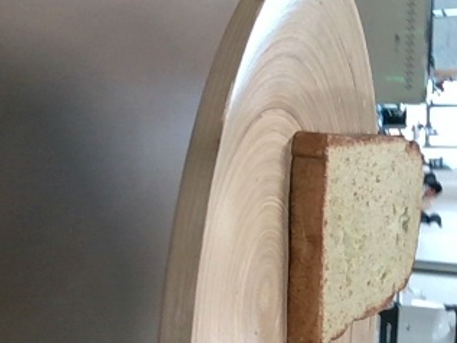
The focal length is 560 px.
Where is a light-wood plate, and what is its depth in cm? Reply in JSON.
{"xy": [289, 71], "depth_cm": 24.8}
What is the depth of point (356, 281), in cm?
30.6
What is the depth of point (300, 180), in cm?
27.3
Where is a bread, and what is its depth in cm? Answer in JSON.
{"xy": [356, 186], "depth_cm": 29.1}
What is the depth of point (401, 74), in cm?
103.1
